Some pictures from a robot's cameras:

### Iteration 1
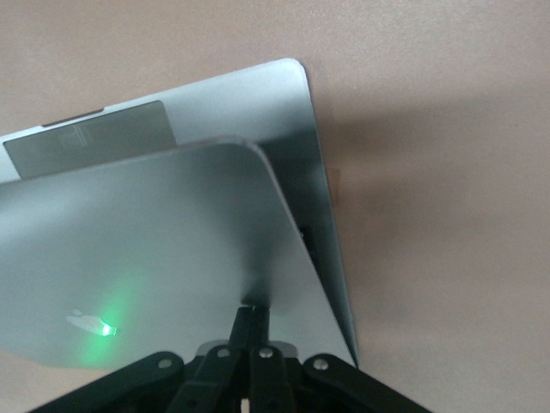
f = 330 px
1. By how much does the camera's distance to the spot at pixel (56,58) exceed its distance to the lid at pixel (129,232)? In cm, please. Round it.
It's 7 centimeters deeper.
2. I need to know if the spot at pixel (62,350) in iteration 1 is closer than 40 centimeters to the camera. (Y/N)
Y

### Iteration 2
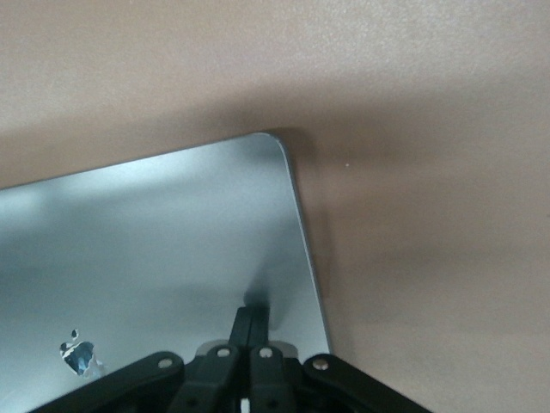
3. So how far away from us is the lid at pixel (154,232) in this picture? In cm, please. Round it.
The depth is 16 centimeters.
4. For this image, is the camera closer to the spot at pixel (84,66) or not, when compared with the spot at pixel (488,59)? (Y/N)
N
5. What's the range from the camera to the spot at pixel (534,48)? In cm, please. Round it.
Roughly 11 centimeters from the viewpoint.
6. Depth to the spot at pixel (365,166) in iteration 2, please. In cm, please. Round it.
Around 14 centimeters.
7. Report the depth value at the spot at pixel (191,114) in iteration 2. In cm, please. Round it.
14 centimeters, roughly.
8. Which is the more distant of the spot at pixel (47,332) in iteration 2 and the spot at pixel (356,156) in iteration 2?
The spot at pixel (47,332) in iteration 2.
